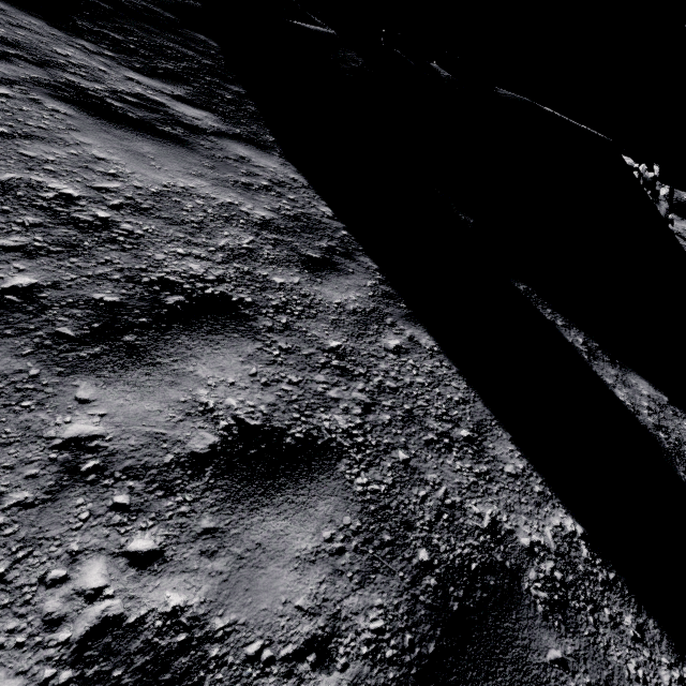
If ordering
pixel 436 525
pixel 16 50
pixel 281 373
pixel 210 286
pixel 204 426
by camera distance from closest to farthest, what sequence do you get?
pixel 204 426, pixel 436 525, pixel 281 373, pixel 210 286, pixel 16 50

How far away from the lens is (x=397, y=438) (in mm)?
2082

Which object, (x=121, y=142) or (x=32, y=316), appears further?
(x=121, y=142)

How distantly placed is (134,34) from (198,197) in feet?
19.6

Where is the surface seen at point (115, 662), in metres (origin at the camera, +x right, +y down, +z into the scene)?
(-0.67, 0.94, 1.01)

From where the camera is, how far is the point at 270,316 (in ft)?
7.84

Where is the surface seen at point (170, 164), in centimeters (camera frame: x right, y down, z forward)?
(-170, -177, 339)

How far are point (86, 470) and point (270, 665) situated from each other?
0.96 meters

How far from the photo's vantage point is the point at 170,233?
2.59 metres

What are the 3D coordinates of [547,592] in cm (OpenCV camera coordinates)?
(106, 129, 178)

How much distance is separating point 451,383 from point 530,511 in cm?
99

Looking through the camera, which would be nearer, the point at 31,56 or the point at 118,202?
the point at 118,202

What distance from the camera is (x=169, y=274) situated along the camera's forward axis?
2.27m

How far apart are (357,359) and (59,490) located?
1.71 metres

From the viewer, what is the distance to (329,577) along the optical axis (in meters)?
1.40

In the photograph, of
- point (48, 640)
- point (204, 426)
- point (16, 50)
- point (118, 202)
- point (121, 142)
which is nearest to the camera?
point (48, 640)

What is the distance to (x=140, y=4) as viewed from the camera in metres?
7.82

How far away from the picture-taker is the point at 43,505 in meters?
1.19

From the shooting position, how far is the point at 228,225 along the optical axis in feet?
9.89

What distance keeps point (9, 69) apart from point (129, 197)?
248cm

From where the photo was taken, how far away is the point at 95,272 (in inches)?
79.4

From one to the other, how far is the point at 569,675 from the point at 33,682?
203 centimetres

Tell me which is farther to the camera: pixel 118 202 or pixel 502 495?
pixel 118 202
